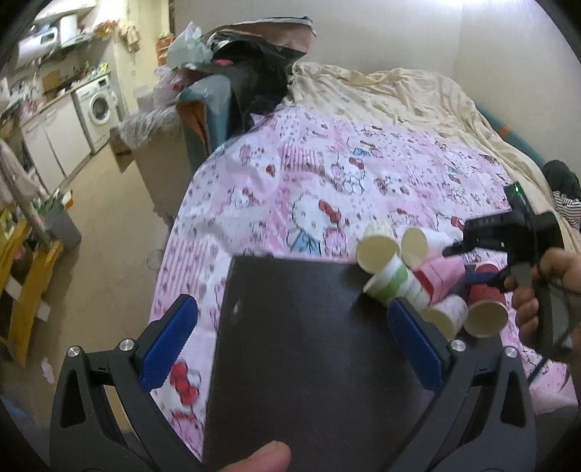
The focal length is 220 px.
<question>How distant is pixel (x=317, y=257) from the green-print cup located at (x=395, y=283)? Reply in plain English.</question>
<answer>The estimated distance from pixel (x=317, y=257) to the green-print cup located at (x=395, y=283) is 5.3 in.</answer>
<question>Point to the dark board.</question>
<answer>(x=309, y=348)</answer>
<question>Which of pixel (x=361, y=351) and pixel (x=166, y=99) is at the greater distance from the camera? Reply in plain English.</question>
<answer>Of pixel (x=361, y=351) and pixel (x=166, y=99), the camera is farther from pixel (x=166, y=99).</answer>
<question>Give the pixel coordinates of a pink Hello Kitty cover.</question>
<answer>(x=326, y=181)</answer>
